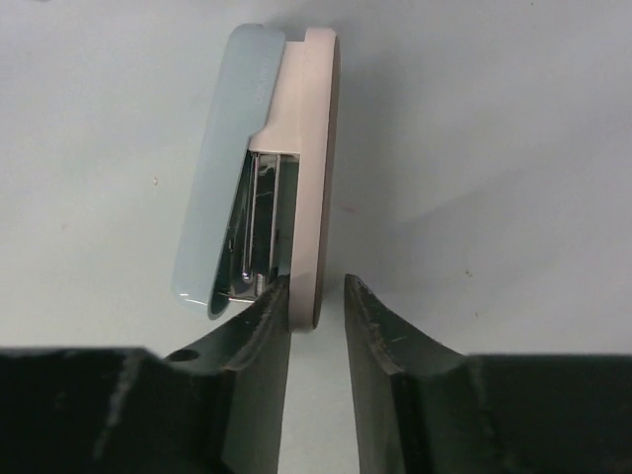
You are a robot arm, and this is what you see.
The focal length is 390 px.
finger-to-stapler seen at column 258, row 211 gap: 37 millimetres
